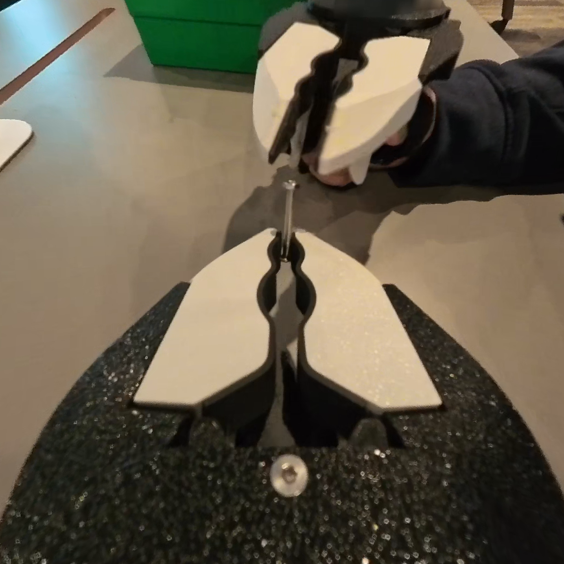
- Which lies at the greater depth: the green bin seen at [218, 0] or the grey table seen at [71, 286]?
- The green bin
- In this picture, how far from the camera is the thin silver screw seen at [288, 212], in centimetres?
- 12.9 centimetres
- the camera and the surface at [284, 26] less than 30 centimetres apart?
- Yes
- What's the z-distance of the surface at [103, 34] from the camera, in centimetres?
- 41.9 centimetres
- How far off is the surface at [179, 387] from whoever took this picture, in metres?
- 0.069 metres
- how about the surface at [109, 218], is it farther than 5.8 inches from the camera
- Yes
